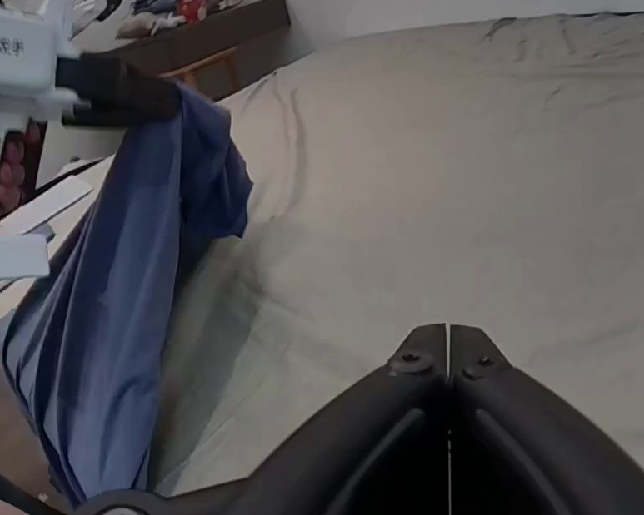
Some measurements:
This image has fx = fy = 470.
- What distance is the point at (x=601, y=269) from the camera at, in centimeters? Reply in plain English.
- From the lens, the point at (x=601, y=269) is about 35.3 centimeters away.
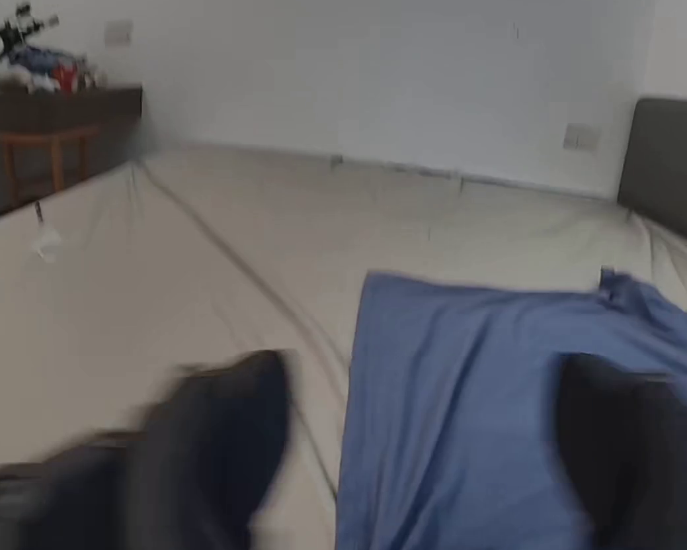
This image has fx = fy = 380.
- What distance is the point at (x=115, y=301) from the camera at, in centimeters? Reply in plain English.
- From the lens, the point at (x=115, y=301) is about 52.3 centimeters away.
